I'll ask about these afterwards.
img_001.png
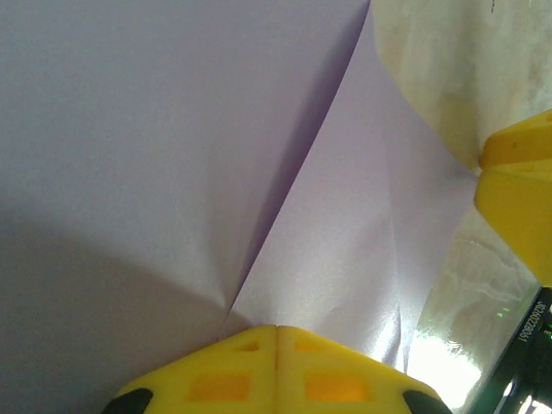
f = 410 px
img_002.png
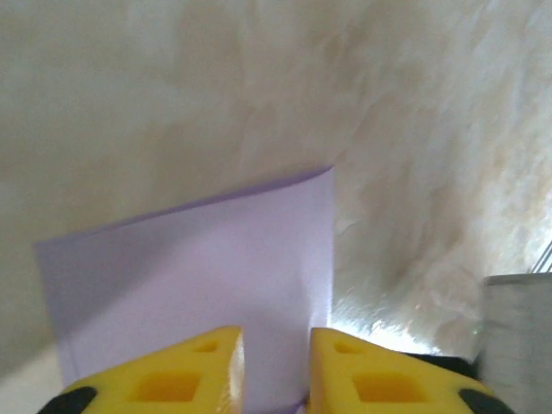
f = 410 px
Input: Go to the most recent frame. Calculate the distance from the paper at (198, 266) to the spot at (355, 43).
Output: approximately 94 mm
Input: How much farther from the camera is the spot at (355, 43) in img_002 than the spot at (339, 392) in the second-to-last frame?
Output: 68 mm
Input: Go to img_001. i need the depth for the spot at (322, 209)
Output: approximately 101 mm
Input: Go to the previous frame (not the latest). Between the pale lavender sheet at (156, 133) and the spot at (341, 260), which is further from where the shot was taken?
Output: the spot at (341, 260)
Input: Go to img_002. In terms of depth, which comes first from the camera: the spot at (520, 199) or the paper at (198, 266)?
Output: the paper at (198, 266)
